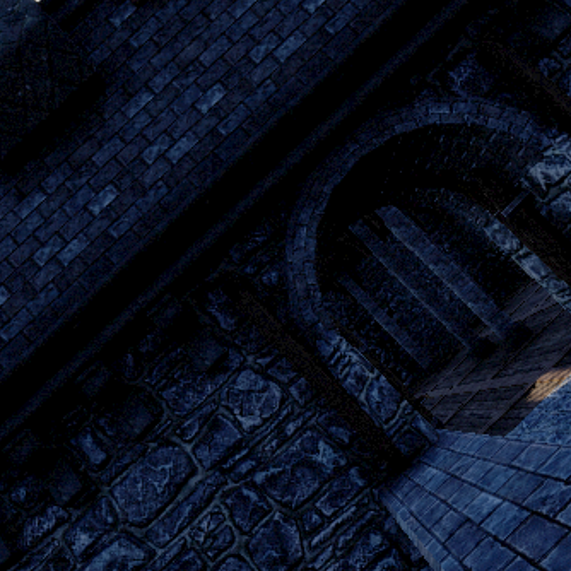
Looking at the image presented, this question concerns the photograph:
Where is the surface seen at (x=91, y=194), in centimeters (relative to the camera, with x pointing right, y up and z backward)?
(-197, 89, -571)

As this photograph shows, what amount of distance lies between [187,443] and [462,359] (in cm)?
1372

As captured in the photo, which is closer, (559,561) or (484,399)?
(559,561)

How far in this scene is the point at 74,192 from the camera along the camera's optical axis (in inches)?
226

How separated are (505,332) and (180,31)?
9.31 m

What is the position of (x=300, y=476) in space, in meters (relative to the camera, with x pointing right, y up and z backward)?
(0.15, -1.97, -5.40)

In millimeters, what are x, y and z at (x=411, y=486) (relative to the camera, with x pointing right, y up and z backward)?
(1079, -1736, -4514)

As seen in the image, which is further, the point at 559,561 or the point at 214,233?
the point at 214,233

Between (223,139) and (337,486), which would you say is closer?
(337,486)

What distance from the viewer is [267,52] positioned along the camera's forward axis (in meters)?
5.97

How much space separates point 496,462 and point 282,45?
4.59 metres

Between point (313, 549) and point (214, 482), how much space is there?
122cm

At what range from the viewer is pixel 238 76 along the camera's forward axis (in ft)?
19.4

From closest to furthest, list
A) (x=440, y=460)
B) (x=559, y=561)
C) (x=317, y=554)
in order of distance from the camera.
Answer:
(x=559, y=561)
(x=440, y=460)
(x=317, y=554)

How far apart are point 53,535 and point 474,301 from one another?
9.92 meters

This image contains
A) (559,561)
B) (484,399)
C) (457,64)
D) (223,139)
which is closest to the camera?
(559,561)

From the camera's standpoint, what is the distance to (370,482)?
5349 mm

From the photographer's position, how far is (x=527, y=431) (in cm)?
675

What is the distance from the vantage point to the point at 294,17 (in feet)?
19.8

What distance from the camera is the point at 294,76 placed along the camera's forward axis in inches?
232

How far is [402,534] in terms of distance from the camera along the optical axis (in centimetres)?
521

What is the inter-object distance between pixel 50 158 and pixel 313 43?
9.60 feet

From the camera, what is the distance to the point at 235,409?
560 centimetres
